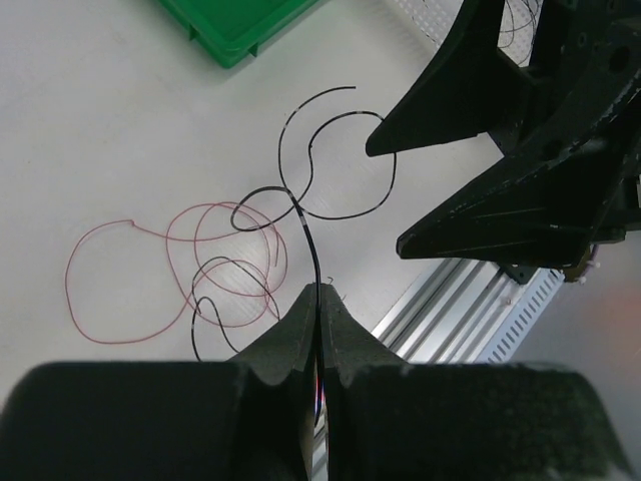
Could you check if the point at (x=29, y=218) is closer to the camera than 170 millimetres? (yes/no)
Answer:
No.
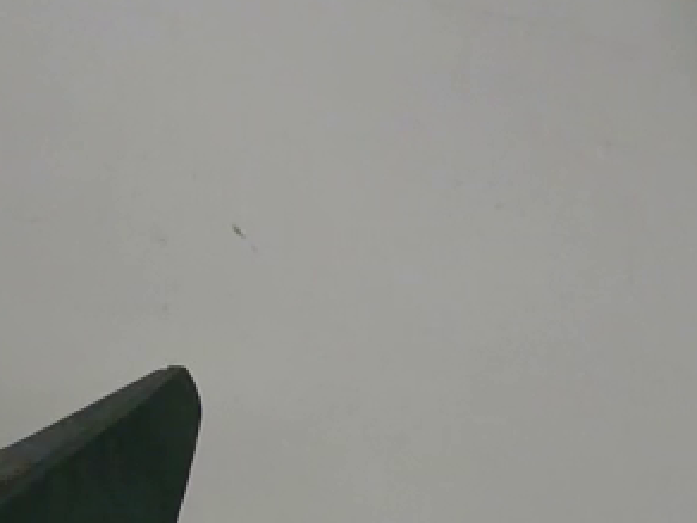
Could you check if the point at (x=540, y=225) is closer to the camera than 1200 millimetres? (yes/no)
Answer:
Yes.
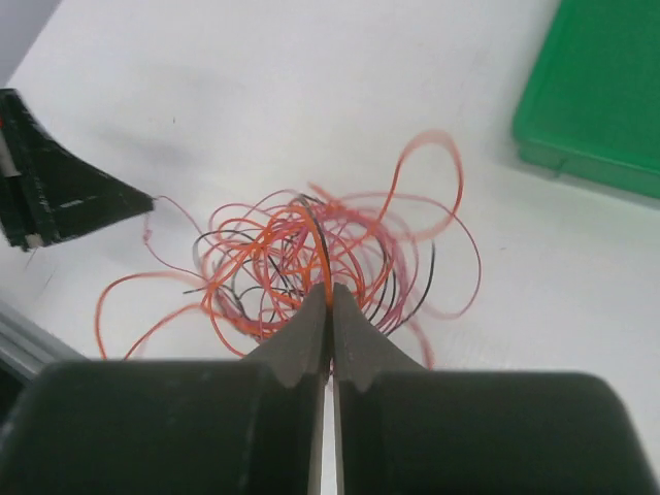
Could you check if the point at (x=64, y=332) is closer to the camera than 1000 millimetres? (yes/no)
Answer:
Yes.
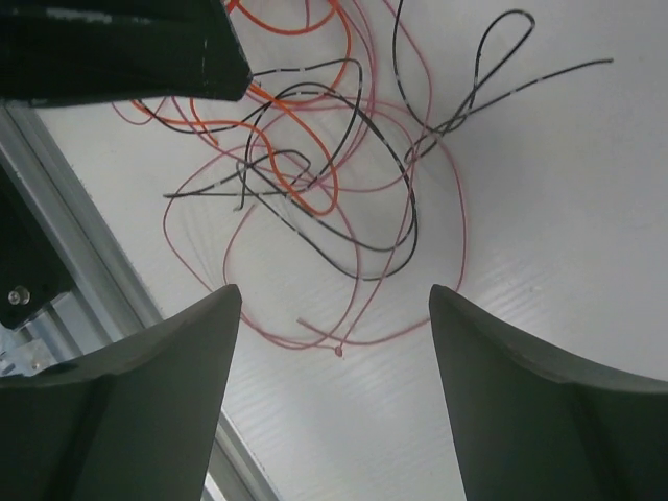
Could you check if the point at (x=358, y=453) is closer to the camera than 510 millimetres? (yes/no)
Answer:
Yes.
